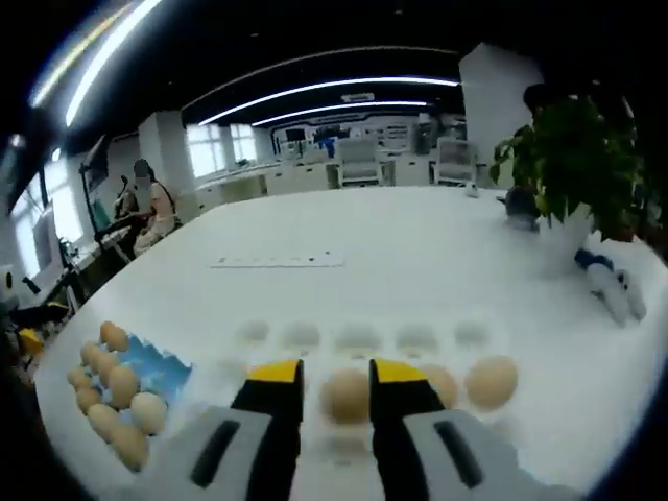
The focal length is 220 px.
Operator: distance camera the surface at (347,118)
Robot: About 545.0 centimetres.
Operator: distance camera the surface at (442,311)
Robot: About 22.9 centimetres.
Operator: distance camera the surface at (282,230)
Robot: About 53.4 centimetres.
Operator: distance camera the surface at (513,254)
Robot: About 31.1 centimetres.
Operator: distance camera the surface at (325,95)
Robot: About 480.7 centimetres.
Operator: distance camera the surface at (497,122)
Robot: About 175.8 centimetres.
